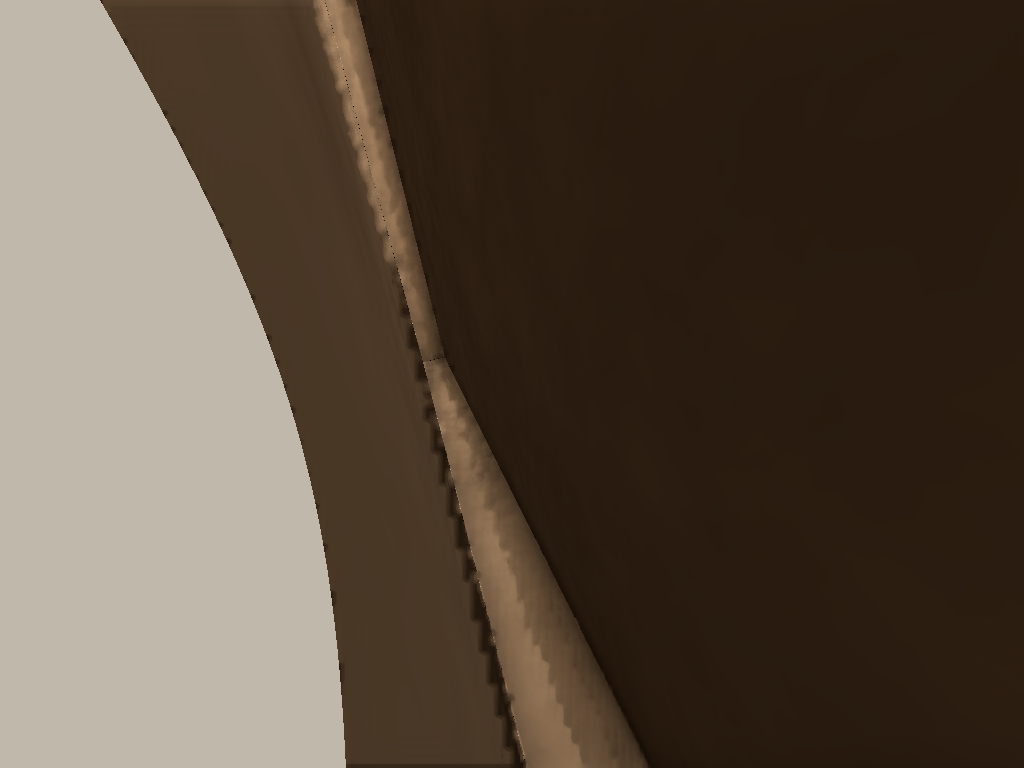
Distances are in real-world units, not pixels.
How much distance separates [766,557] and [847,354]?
0.257 ft

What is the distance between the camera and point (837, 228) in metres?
0.083

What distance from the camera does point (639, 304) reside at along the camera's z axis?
16.1cm

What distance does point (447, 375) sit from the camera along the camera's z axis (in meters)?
1.434

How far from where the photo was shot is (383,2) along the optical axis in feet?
2.164

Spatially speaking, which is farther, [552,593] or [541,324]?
[552,593]

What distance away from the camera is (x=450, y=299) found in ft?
2.828

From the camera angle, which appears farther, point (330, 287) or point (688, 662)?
point (688, 662)

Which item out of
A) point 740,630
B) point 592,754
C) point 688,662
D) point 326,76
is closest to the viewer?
point 326,76

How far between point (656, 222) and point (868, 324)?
7.7 cm

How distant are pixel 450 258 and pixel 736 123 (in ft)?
2.076

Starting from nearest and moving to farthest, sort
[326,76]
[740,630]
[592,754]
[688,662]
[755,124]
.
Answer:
[755,124], [326,76], [740,630], [688,662], [592,754]

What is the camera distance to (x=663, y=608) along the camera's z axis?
0.215 m

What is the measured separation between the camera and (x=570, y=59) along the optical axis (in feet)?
0.534

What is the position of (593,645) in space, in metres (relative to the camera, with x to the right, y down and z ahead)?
(0.087, 0.280, 0.401)

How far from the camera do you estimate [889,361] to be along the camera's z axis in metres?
0.080

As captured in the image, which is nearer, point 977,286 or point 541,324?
point 977,286

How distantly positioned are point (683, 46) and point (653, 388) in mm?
116

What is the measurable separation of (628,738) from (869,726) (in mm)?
322

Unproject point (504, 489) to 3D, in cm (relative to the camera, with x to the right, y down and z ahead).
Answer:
(-1.4, 20.1, 71.2)

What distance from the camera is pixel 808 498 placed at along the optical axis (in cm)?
10.7

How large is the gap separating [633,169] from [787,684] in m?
0.197

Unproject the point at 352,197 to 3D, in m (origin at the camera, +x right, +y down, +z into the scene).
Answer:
(-0.039, -0.046, 0.091)
